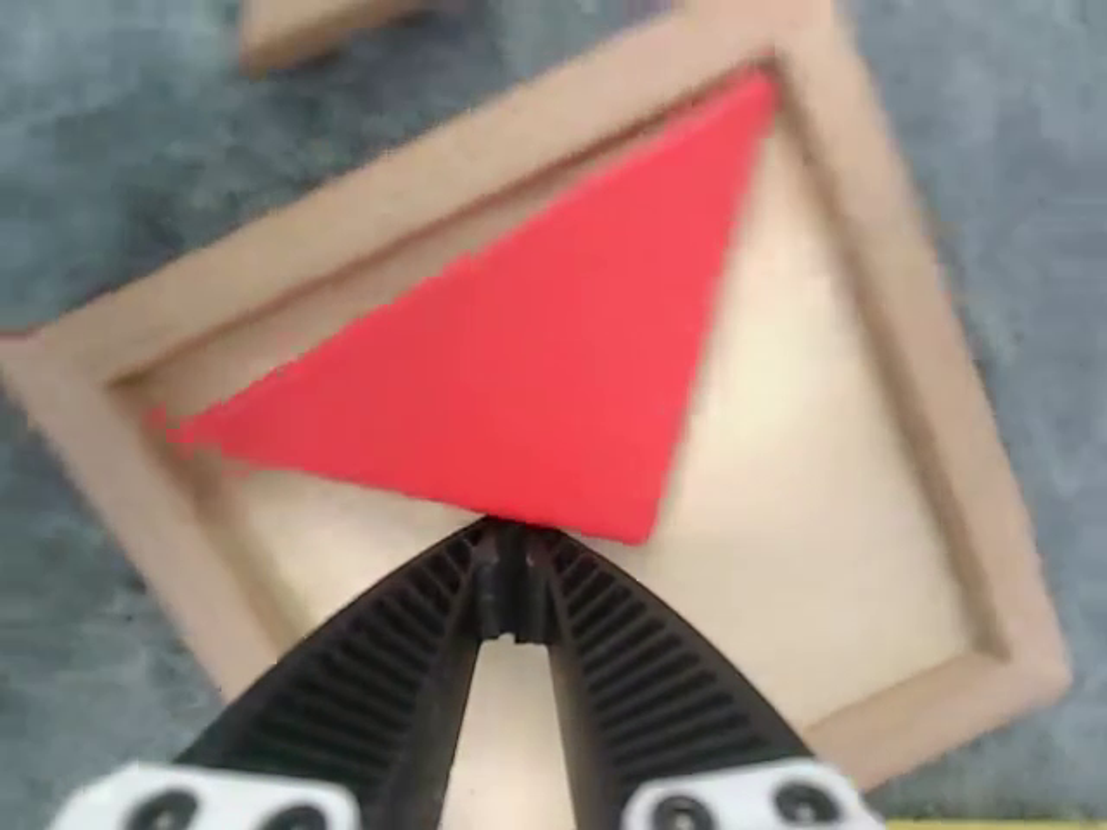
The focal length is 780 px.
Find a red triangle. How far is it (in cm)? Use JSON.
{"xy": [504, 388], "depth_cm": 11.5}
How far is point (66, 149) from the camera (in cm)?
11.0
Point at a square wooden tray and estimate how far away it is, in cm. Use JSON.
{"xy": [902, 313], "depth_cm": 12.2}
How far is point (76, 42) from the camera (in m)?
0.108
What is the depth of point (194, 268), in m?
0.107
